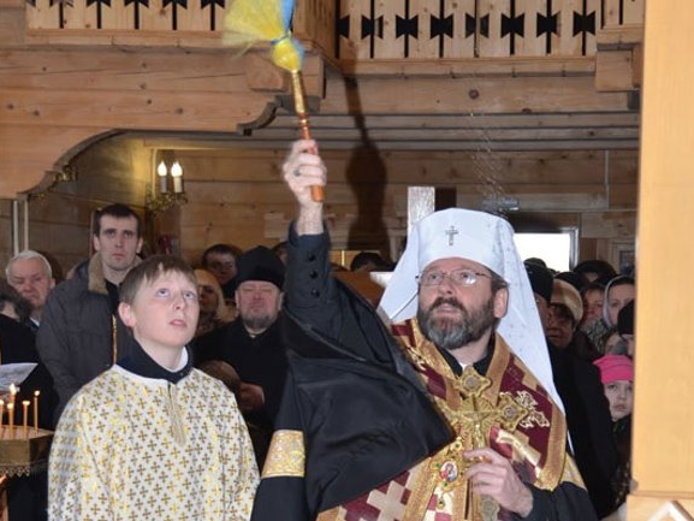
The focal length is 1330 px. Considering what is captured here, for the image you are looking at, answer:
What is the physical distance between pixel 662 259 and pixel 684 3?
0.40m

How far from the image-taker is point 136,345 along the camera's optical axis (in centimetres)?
418

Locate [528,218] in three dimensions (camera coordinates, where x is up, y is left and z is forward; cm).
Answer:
(45, -195, 1423)

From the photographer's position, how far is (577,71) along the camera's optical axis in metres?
9.46

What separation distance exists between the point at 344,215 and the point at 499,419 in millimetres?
10750

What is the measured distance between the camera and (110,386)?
405 cm

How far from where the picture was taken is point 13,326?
6280mm

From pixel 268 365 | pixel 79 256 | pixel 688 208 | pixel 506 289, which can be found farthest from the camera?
pixel 79 256

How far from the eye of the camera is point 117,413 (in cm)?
398

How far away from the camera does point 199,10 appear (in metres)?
8.80

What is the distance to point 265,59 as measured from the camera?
27.7 ft

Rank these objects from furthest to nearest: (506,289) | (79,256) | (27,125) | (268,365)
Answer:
(79,256), (27,125), (268,365), (506,289)

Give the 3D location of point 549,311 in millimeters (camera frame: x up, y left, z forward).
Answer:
(-252, -1010, 6639)

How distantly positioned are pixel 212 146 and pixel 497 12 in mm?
4243

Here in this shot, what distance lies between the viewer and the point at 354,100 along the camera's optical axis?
32.5 feet

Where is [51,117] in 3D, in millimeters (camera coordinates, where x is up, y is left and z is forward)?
(988, 2043, 9152)

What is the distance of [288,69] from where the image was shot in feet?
8.50

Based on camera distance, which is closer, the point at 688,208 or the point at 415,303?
the point at 688,208

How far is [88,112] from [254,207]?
5270mm

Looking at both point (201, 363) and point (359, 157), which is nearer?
point (201, 363)

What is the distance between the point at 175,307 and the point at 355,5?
19.6 feet

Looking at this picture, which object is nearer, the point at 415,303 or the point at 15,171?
the point at 415,303

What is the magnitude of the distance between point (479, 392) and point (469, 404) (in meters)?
0.05
